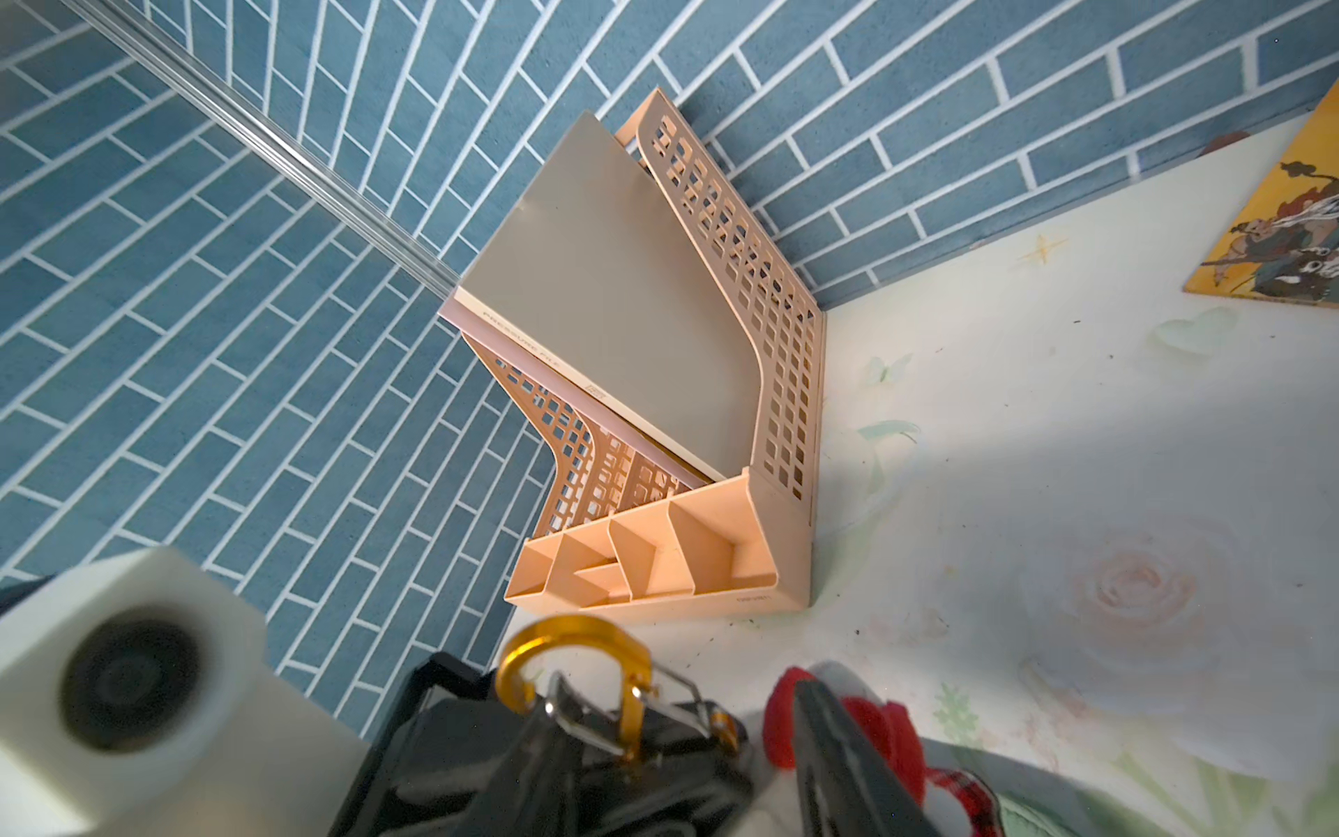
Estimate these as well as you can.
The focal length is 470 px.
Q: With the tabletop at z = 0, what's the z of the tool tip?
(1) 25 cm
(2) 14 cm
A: (1) 25 cm
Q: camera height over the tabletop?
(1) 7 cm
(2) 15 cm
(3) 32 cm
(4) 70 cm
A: (3) 32 cm
